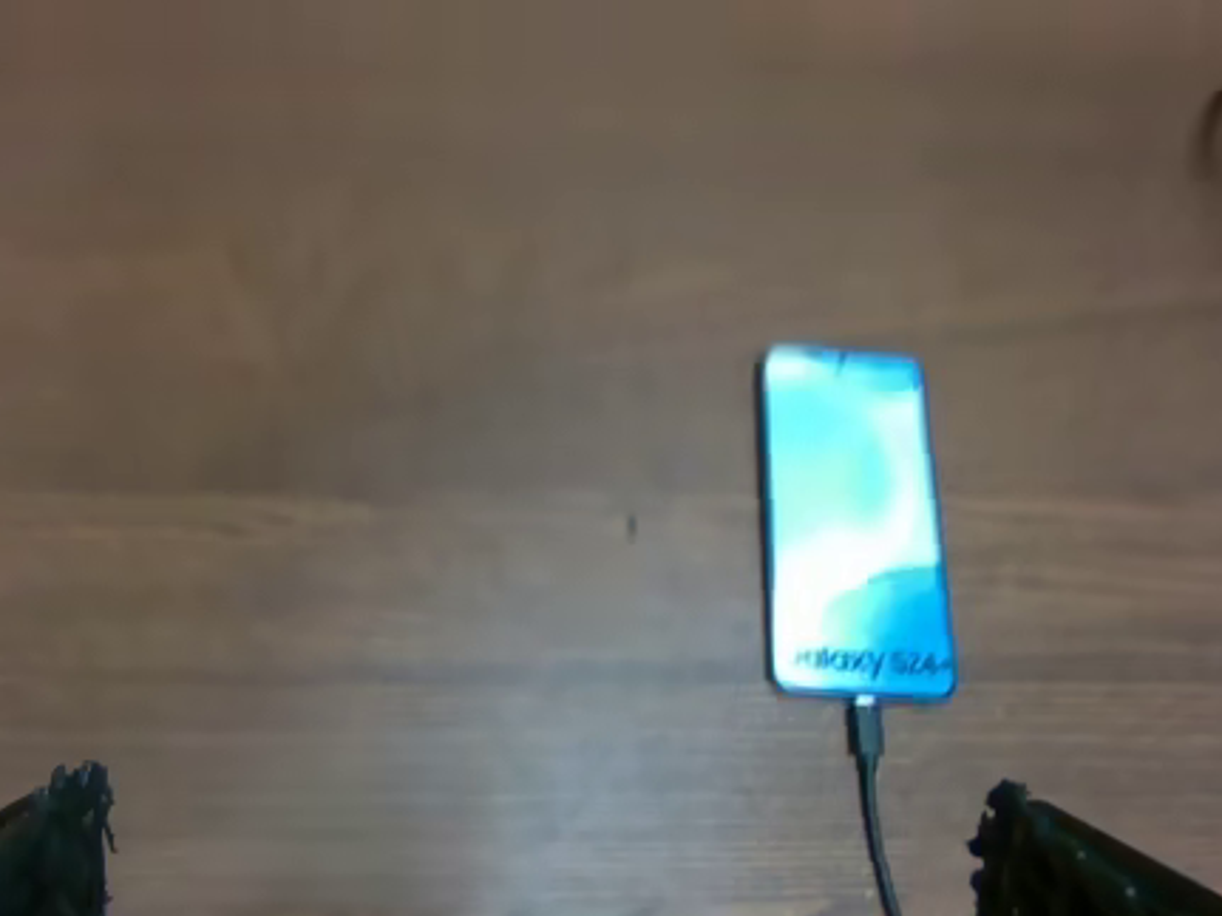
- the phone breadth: 8 cm.
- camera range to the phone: 38 cm.
